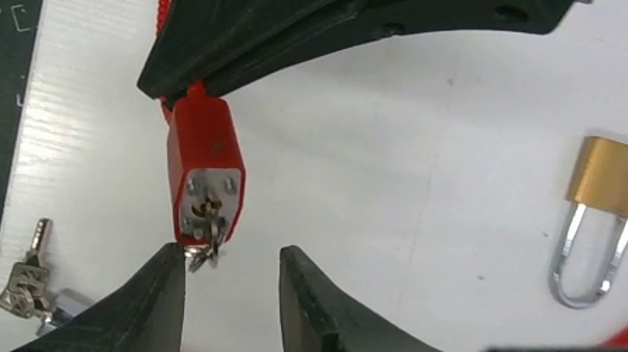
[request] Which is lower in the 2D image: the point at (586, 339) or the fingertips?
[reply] The point at (586, 339)
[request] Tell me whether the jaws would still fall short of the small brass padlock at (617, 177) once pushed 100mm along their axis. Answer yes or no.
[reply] Yes
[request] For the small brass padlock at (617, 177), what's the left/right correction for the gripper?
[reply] Right by 250mm
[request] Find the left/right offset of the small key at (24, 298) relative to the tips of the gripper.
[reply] Left by 103mm
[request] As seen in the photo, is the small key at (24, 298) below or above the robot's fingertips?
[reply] Below
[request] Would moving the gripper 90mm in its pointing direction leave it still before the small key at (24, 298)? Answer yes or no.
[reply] No
